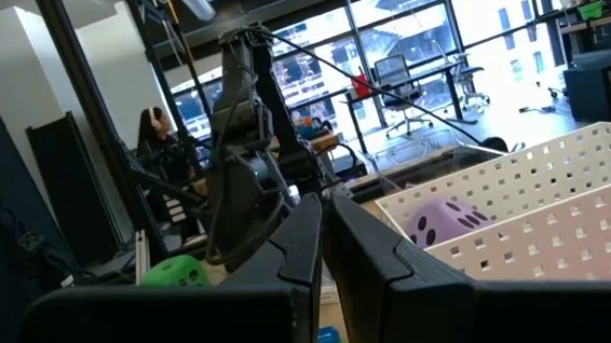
| wrist image vertical delta from the gripper's centerline to the purple die | 12.5 centimetres down |
| the white basket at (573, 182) left-right relation to gripper | right |
| remaining TCP advance to the purple die | 20.7 centimetres |
| the purple die sideways correction | 13.5 centimetres right |
| depth at the white basket | 41.6 centimetres |
